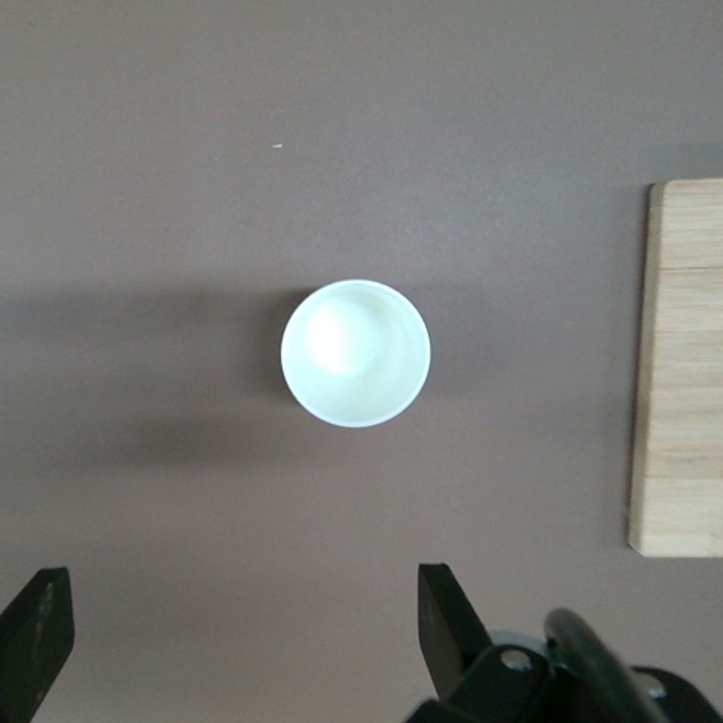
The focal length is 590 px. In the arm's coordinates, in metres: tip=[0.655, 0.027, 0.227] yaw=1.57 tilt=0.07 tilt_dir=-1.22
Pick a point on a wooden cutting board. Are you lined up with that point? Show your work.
Wooden cutting board: at (707, 389)
Where the gripper would land: (287, 401)
Offset right in the image ≈ 0.263 m
Offset up in the image ≈ 0.010 m
Image right, in the arm's axes = (cos(yaw), sin(yaw)) = (cos(1.57), sin(1.57)) = (0.001, 1.000)
Image up, in the arm's axes = (-sin(yaw), cos(yaw)) = (-1.000, 0.001)
Move = offset right * image right + offset up * image up = 0.263 * (0.001, 1.000) + 0.010 * (-1.000, 0.001) = (-0.010, 0.263) m
Goal = tip + move = (0.655, 0.027) + (-0.010, 0.263) = (0.645, 0.290) m
Length of the move = sqrt((-0.010)^2 + 0.263^2) = 0.263 m
Lined up (within 0.02 m)? 0.263 >= 0.02, so no
